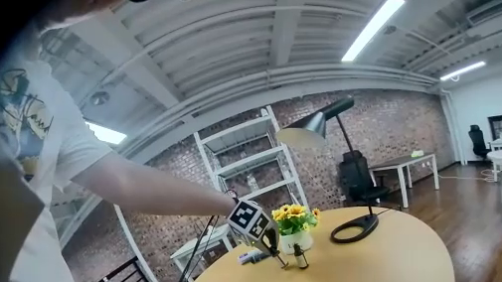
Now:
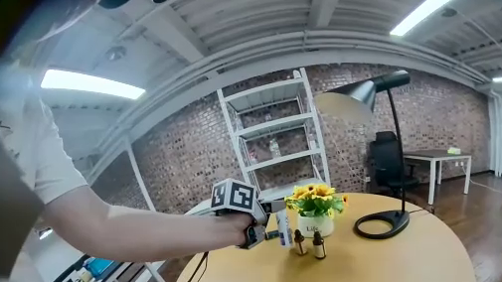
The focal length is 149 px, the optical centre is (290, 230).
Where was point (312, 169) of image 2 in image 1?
[290, 197]
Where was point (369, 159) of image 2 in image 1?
[341, 179]
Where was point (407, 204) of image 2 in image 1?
[375, 208]
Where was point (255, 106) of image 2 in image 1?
[230, 146]
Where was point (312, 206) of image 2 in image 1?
[289, 224]
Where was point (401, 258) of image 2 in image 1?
[374, 252]
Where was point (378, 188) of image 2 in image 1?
[354, 203]
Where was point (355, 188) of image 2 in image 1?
[333, 207]
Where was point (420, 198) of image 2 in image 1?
[394, 203]
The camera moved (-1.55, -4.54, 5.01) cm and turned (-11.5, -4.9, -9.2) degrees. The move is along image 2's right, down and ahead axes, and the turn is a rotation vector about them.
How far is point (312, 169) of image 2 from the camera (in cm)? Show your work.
Same point in image 1: (290, 197)
Lens distortion: small
With the camera's turn undone = (290, 197) rotated by (11.5, 4.9, 9.2) degrees = (311, 165)
Disparity in y = 165 - 169 = -4 px, too small to triangulate
Estimated depth ≈ 232.9 cm
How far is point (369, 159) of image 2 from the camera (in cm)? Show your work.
Same point in image 1: (341, 179)
Lens distortion: too large to triangulate
Estimated depth ≈ 226.2 cm
